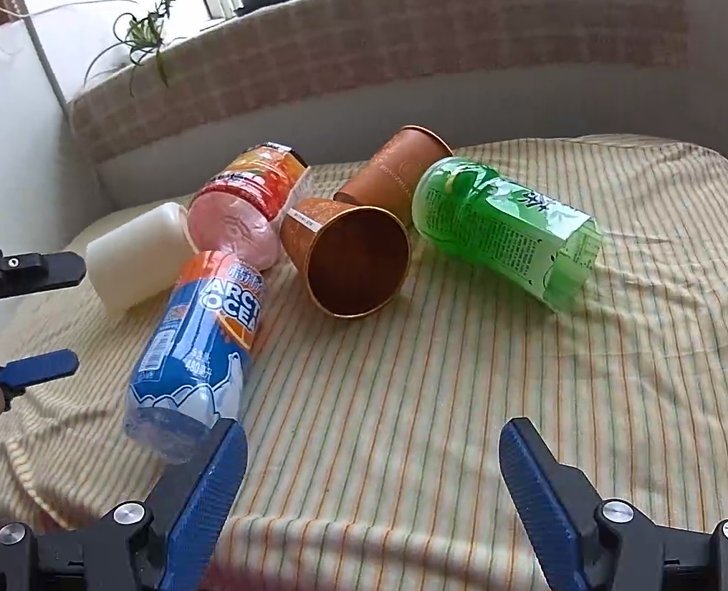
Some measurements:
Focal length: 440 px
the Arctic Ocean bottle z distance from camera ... 22 cm
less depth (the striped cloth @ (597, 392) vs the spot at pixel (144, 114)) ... the striped cloth @ (597, 392)
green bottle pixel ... (504, 231)
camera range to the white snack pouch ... no white snack pouch in this image
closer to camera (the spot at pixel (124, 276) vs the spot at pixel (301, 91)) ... the spot at pixel (124, 276)
